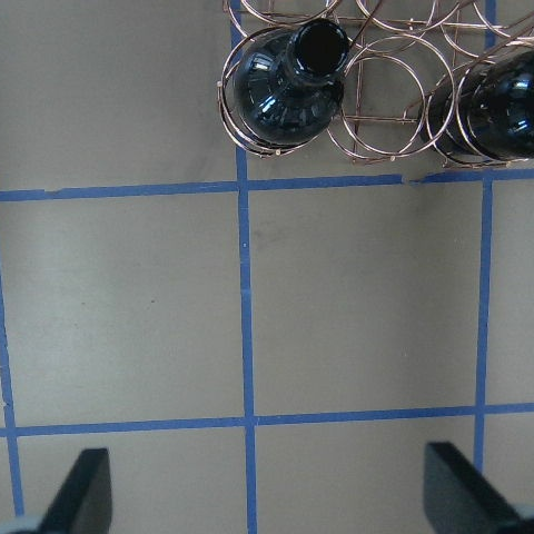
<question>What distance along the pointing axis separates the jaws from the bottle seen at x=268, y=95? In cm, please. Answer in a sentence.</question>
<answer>Measured along the approach axis, the fingertips are short of the bottle seen at x=268, y=95 by 16.7 cm.</answer>
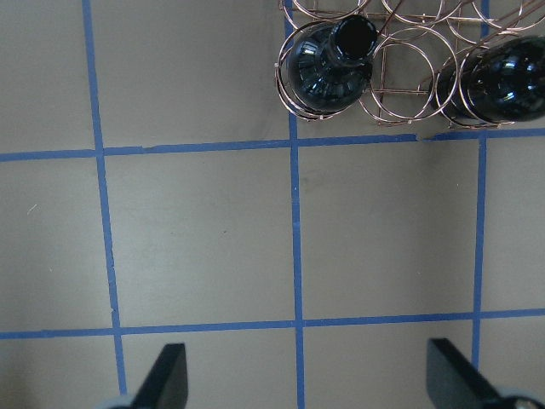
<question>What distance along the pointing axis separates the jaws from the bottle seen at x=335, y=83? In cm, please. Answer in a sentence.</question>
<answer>Measured along the approach axis, the fingertips are short of the bottle seen at x=335, y=83 by 15.9 cm.</answer>
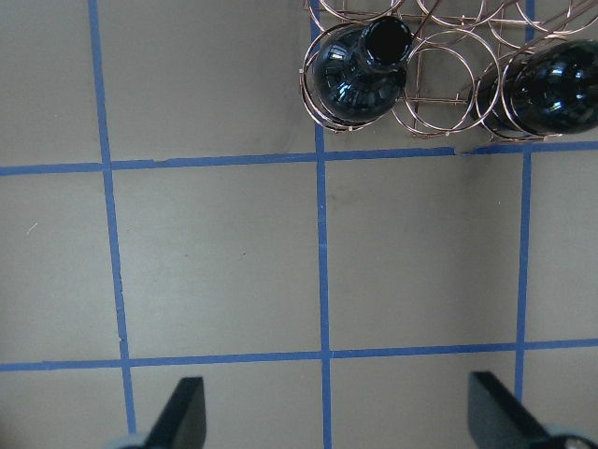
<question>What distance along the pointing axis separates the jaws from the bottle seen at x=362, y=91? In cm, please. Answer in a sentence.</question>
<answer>Measured along the approach axis, the fingertips are short of the bottle seen at x=362, y=91 by 16.1 cm.</answer>
